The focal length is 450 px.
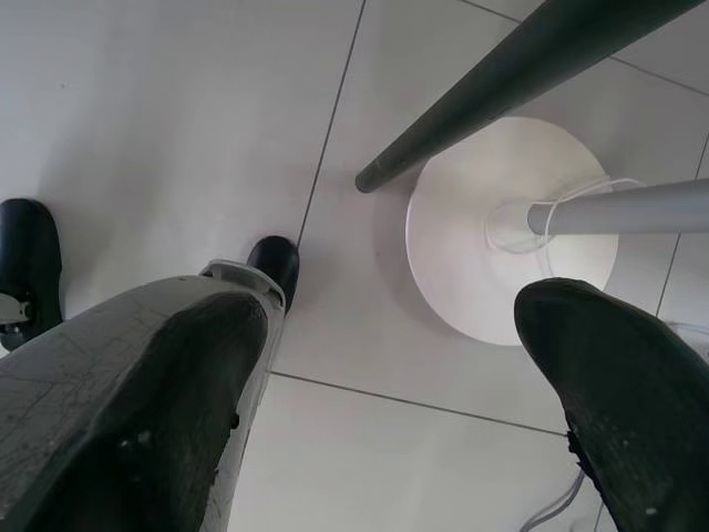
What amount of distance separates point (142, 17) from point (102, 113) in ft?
0.441

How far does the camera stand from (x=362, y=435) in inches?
25.66

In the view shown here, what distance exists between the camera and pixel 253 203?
59.3 cm

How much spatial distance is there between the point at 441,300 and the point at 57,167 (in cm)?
51.5

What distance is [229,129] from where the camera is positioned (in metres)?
0.586

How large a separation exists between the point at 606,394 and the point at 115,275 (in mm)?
611

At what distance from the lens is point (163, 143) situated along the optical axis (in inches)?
22.60

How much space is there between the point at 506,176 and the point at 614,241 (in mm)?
173

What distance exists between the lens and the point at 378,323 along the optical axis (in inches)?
24.88

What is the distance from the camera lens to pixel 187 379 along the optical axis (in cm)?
6.5

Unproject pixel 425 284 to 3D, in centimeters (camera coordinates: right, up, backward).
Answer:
(9.2, -3.1, -58.7)

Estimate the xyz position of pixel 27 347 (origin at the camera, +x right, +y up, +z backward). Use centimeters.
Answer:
(-8.5, -2.2, -11.5)

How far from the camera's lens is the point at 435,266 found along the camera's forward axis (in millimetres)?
587

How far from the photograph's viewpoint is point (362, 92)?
60.9 cm

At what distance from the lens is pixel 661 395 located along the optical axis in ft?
0.204

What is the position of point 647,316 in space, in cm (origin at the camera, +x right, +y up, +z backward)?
(4.7, -0.9, -7.1)

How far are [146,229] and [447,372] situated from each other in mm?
459

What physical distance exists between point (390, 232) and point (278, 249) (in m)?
0.157
